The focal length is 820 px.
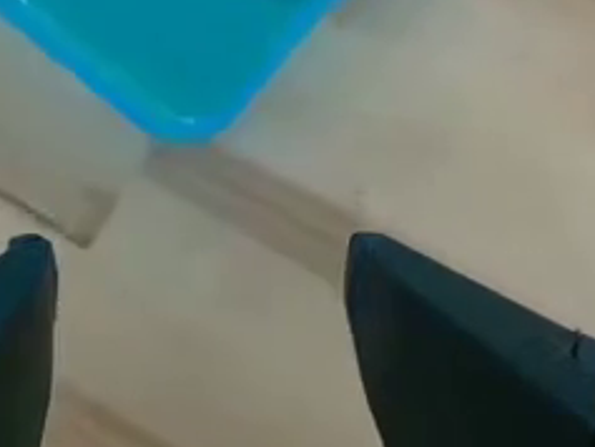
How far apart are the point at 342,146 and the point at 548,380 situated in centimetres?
15.4

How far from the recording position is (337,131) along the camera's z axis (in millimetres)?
225

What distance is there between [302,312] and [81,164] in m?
0.07

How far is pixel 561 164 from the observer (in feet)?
0.74

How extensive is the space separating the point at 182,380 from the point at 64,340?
0.03m

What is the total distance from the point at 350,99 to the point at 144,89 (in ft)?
0.19

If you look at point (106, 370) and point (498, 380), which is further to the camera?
point (106, 370)

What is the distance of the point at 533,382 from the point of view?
73mm

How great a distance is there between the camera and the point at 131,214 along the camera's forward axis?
8.66 inches

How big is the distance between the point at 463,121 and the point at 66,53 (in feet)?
0.36

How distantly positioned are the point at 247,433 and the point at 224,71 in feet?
0.31

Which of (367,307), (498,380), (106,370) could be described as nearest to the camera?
(498,380)

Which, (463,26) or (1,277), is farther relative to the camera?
(463,26)

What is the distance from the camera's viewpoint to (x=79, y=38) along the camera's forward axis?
0.23 m

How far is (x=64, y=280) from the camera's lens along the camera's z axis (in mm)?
217

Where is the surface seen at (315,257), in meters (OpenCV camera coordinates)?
(0.004, 0.008, 0.219)

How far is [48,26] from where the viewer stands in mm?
224

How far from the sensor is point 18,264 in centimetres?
9.0

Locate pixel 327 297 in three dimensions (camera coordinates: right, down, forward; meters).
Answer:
(0.007, 0.019, 0.218)

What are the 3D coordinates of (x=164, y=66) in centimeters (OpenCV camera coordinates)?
(-3.7, -4.4, 22.5)

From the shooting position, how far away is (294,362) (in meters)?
0.21

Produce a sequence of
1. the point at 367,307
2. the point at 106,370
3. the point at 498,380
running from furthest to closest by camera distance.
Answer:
the point at 106,370
the point at 367,307
the point at 498,380

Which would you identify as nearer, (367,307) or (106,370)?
(367,307)
